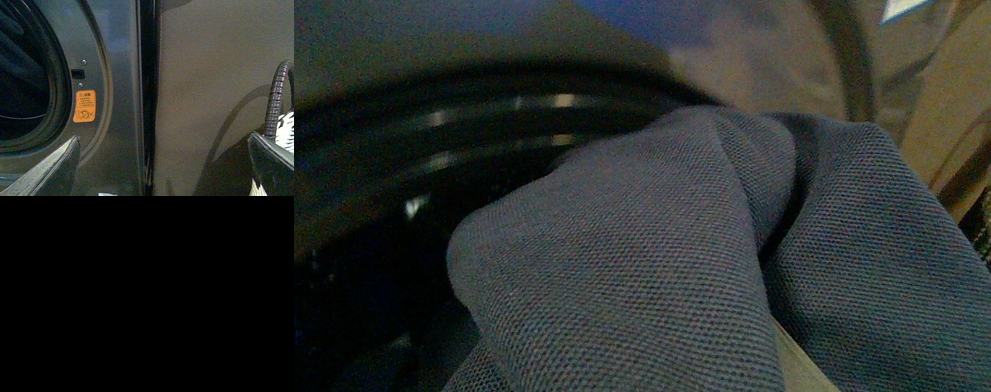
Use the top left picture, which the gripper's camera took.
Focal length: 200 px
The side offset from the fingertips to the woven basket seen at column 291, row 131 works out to 7.8 in to the right.
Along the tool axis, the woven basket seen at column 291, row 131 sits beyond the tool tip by 5.5 in.
